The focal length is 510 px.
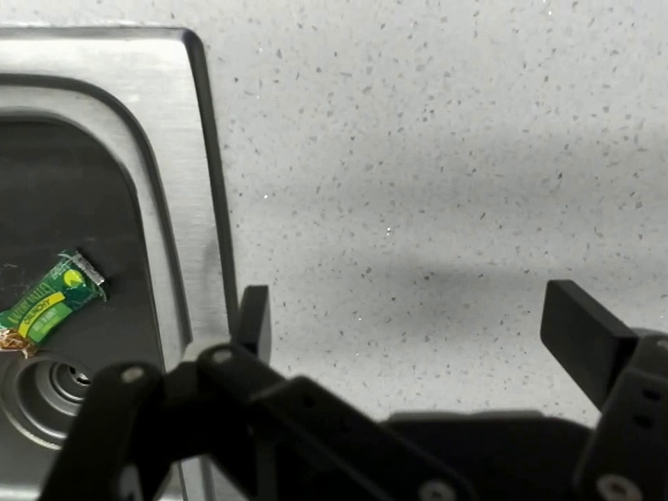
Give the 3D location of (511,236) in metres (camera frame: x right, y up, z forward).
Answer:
(0.090, 0.007, 0.263)

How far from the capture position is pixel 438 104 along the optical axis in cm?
24.1

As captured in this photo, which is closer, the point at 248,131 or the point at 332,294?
the point at 248,131

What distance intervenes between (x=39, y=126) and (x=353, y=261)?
0.901ft

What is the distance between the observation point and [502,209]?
25.9cm

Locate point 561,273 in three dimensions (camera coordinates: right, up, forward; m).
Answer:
(0.117, -0.012, 0.269)

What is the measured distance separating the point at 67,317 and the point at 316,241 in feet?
0.98

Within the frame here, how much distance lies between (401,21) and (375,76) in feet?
0.09

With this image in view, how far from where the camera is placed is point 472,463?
0.279 ft

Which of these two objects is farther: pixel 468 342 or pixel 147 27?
pixel 468 342

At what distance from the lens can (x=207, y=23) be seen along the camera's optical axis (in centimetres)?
23.3

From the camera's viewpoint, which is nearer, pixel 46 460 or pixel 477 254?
pixel 477 254

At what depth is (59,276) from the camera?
417mm

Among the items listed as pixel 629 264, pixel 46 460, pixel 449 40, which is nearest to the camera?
pixel 449 40

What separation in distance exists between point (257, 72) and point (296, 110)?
0.03 m

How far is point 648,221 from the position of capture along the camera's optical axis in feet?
0.84

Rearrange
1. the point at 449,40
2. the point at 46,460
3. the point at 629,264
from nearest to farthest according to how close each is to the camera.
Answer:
the point at 449,40, the point at 629,264, the point at 46,460

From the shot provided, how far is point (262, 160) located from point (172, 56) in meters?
0.06

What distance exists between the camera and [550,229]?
261 millimetres

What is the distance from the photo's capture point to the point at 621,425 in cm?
8.5

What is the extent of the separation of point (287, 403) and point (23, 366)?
1.622ft

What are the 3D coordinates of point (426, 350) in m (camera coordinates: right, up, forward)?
(0.052, -0.056, 0.291)

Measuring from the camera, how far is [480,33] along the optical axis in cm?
22.9
